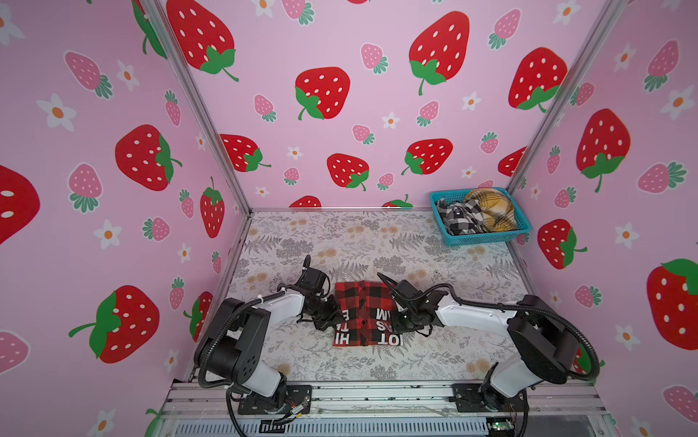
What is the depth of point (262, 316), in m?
0.471
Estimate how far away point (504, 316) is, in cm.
49.3
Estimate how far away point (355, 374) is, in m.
0.799
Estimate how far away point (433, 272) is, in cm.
102.9
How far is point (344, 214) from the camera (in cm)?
122.3
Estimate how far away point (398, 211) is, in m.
1.242
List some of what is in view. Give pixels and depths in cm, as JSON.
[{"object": "yellow plaid shirt", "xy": [497, 211], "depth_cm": 108.4}, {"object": "black white plaid shirt", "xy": [465, 217], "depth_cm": 107.4}, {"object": "teal plastic basket", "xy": [523, 227], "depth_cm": 106.3}, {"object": "aluminium base rail frame", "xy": [339, 408], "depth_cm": 74.4}]
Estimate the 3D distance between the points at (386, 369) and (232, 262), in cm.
74.4
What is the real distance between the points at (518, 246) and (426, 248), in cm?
41.1
